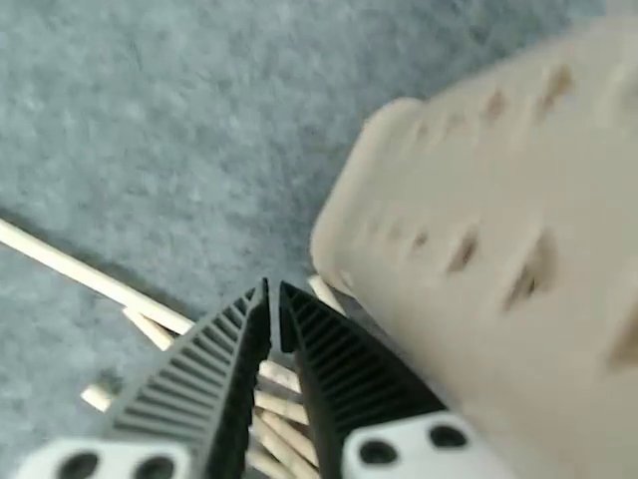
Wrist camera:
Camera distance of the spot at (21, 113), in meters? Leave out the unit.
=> 0.152
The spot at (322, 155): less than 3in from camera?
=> no
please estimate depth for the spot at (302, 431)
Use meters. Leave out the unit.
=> 0.168
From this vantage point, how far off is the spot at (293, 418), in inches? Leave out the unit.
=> 6.6
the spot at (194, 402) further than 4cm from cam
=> yes
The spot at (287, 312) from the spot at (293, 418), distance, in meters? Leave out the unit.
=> 0.067
